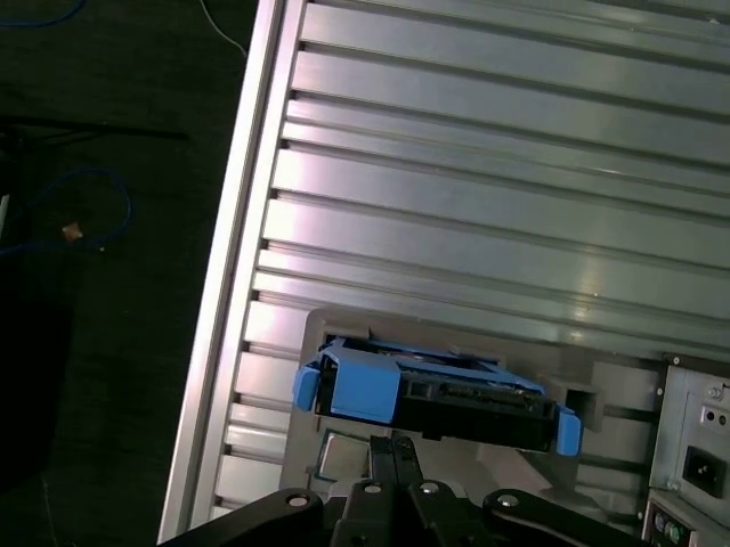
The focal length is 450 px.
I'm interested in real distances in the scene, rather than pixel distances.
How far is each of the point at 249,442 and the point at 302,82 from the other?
0.279 m

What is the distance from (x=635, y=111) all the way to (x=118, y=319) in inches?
47.37

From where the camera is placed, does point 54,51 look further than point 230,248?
Yes

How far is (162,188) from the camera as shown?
46.40 inches

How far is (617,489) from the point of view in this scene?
337 millimetres

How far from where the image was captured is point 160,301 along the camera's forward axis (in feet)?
3.815

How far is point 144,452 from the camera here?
1146 millimetres

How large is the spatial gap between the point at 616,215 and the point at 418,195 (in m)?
0.153

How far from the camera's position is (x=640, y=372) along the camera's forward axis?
1.114ft

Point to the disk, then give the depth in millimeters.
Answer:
[445,393], 188 millimeters

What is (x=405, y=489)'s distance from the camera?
12.1 centimetres

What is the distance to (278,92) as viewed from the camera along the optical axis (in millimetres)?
348

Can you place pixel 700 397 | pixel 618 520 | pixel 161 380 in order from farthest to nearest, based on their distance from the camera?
pixel 161 380 → pixel 618 520 → pixel 700 397

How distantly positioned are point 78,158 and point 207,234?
16.03 inches

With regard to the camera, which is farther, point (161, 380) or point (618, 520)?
point (161, 380)

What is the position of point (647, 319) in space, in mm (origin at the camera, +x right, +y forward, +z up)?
(215, 341, -31)

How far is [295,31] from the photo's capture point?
1.144 ft

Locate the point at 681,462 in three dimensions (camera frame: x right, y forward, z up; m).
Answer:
(0.225, 0.317, -0.130)
